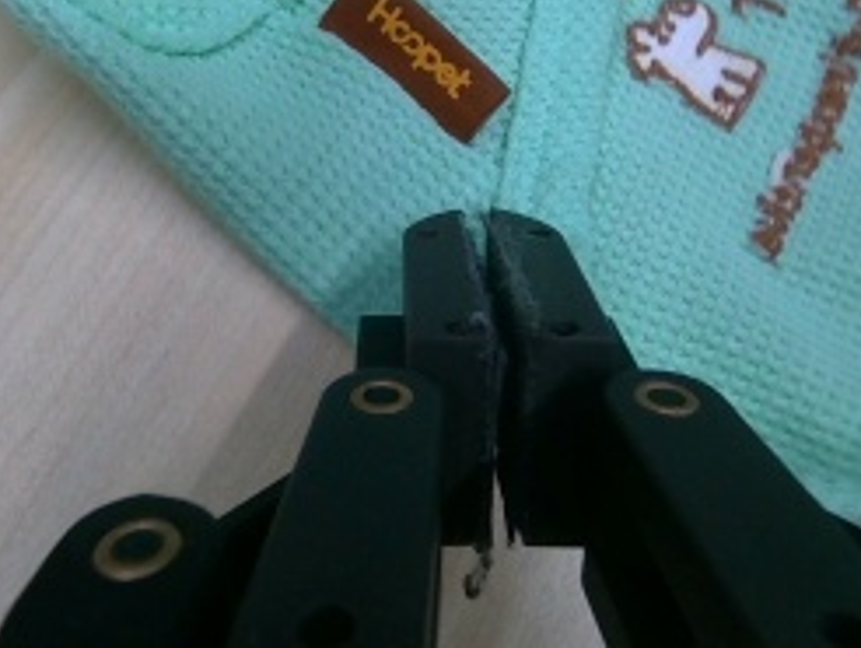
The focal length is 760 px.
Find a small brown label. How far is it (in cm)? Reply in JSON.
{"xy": [376, 15], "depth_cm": 10.8}
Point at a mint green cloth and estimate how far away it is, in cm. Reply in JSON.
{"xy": [799, 8], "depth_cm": 12.4}
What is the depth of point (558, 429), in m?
0.076
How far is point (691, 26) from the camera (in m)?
0.119
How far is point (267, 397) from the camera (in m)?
0.110
